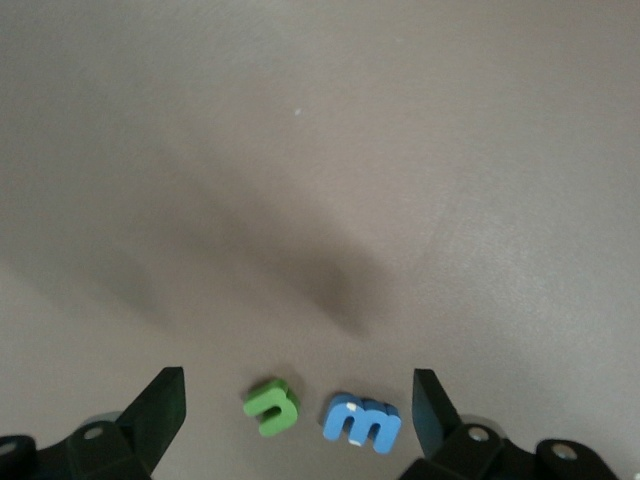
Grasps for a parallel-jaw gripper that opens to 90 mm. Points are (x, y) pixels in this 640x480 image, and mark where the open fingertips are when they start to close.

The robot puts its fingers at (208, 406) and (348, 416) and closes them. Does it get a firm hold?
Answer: No

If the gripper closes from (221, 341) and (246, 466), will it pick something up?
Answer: No

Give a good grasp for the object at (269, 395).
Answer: [[236, 425], [311, 383]]

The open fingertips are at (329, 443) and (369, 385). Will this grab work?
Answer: Yes

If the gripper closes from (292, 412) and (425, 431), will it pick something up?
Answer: No

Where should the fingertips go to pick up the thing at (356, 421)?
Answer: [[345, 452], [374, 382]]

